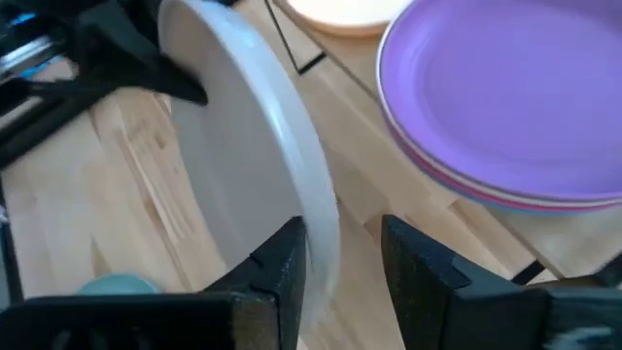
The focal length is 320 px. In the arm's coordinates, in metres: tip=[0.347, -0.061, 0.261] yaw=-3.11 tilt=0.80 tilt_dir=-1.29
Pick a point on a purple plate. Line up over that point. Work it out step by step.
Purple plate: pixel (500, 68)
Spot straight below the gripper: (387, 287)
Gap right in the image: about 0.099 m
Gap up in the image: about 0.133 m
Image right, in the arm's axes = (cos(yaw), sin(yaw)) = (cos(-3.11), sin(-3.11)) = (-1.000, -0.032)
Image up, in the arm's axes = (-sin(yaw), cos(yaw)) = (0.032, -1.000)
Move = gap right * image right + gap up * image up = 0.099 * (-1.000, -0.032) + 0.133 * (0.032, -1.000) = (-0.095, -0.136) m
Goal = tip + move = (0.347, -0.061) + (-0.095, -0.136) = (0.252, -0.197) m
Length of the move = sqrt((-0.095)^2 + (-0.136)^2) = 0.166 m
Lined up before the move (within 0.02 m)? 0.166 >= 0.02, so no
